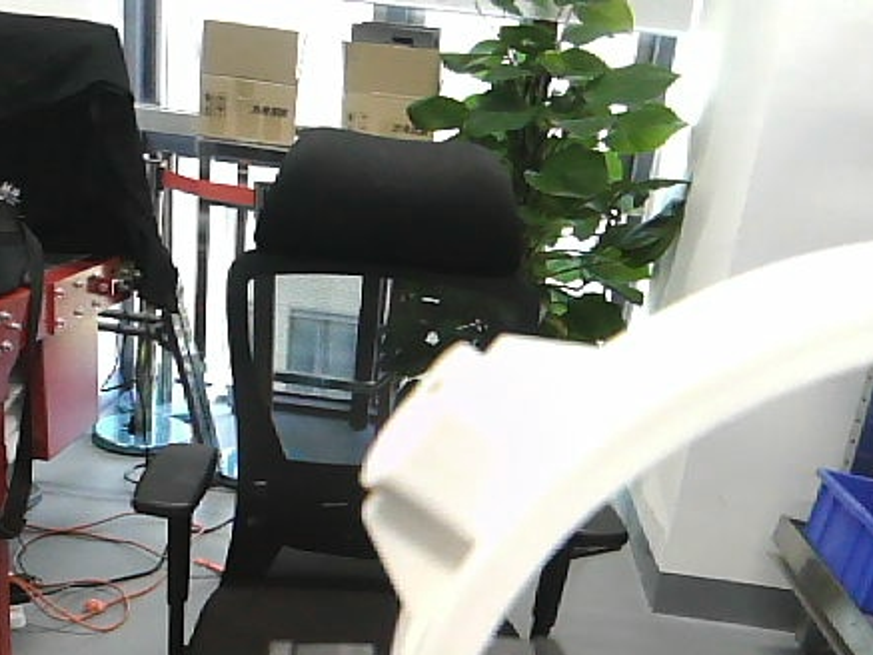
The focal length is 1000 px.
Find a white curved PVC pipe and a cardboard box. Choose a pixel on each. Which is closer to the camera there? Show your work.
White curved PVC pipe: pixel (520, 434), depth ≈ 8.6 cm
Cardboard box: pixel (248, 60), depth ≈ 254.2 cm
Compare the depths: 8.6 < 254.2
Answer: white curved PVC pipe
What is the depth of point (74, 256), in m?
1.959
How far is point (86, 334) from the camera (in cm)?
198.1
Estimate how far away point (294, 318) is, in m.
1.528
